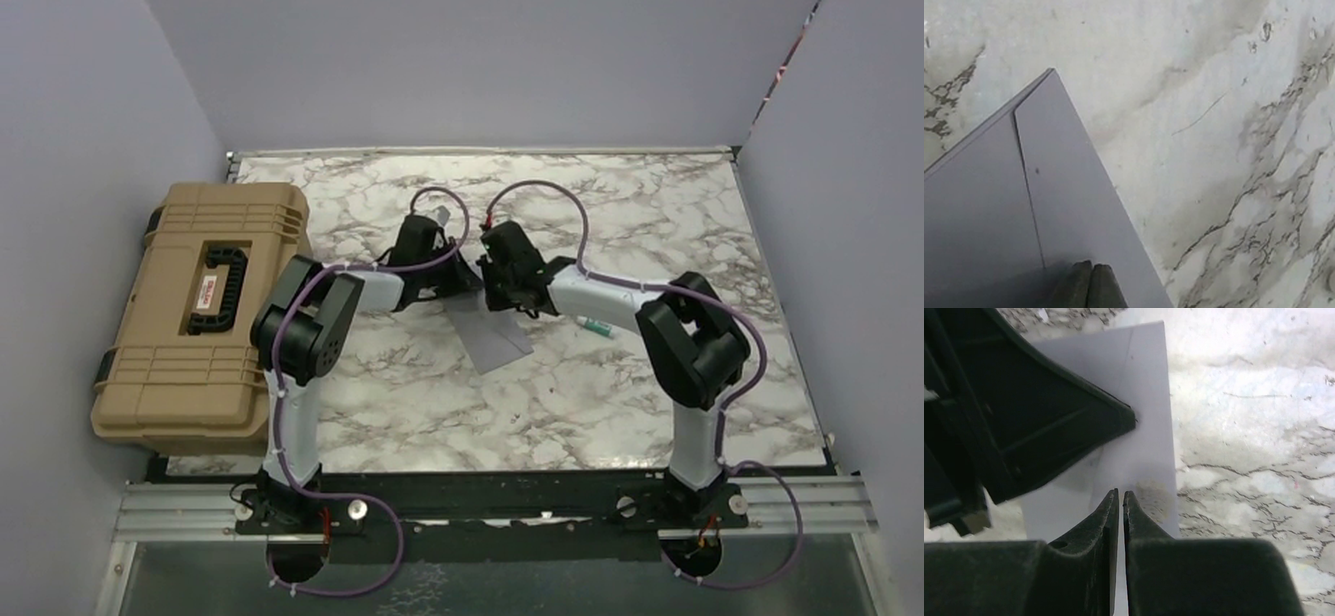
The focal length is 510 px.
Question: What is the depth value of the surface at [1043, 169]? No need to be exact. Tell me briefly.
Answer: Its depth is about 0.14 m.

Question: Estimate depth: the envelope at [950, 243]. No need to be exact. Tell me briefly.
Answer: That's 0.12 m.

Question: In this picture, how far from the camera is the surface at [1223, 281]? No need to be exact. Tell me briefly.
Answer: About 0.21 m from the camera.

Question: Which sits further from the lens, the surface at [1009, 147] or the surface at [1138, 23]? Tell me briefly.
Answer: The surface at [1138, 23] is the farther one.

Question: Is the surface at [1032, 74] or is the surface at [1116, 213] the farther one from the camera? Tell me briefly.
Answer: It's the surface at [1116, 213].

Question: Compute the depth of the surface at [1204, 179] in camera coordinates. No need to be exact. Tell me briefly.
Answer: 0.19 m.

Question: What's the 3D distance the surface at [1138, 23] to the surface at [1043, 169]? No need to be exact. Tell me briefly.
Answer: That's roughly 0.06 m.

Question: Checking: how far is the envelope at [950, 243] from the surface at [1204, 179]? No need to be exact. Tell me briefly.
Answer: My estimate is 0.10 m.

